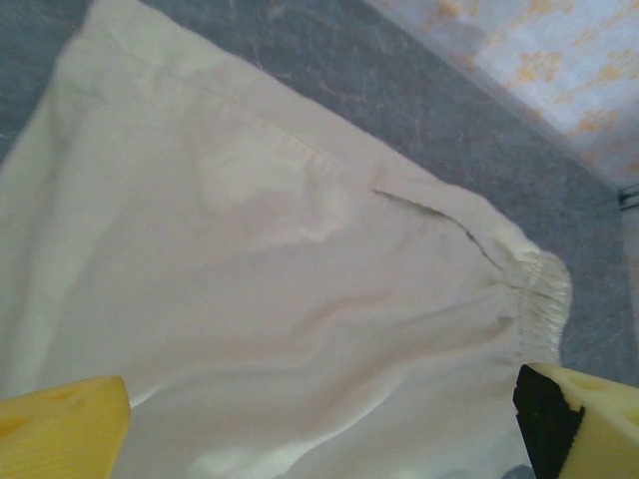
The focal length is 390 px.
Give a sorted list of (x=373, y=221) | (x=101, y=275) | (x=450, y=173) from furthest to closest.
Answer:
(x=450, y=173) → (x=373, y=221) → (x=101, y=275)

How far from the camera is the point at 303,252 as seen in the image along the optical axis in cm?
25.3

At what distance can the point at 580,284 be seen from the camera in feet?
1.588

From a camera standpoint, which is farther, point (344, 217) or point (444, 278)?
point (444, 278)

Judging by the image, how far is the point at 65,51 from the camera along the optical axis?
0.227m

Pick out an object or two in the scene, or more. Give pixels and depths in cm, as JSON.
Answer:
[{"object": "elastic waistband", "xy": [539, 289], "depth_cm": 33.4}]

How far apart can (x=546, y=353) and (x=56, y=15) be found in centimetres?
43.2

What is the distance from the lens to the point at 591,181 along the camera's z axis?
1.880 ft

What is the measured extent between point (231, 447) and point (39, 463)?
141 mm

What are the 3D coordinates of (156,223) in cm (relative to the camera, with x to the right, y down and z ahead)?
(-8.4, -0.9, 20.8)

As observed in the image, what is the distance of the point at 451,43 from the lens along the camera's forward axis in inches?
18.16

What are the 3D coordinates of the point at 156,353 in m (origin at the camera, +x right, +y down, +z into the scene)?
(-0.079, 0.057, 0.195)

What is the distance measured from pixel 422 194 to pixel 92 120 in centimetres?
22.3

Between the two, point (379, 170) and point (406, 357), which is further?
point (379, 170)

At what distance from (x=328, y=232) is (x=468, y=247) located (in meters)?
0.127

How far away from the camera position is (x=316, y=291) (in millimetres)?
251

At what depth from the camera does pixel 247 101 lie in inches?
10.04

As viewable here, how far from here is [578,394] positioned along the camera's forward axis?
0.073 meters
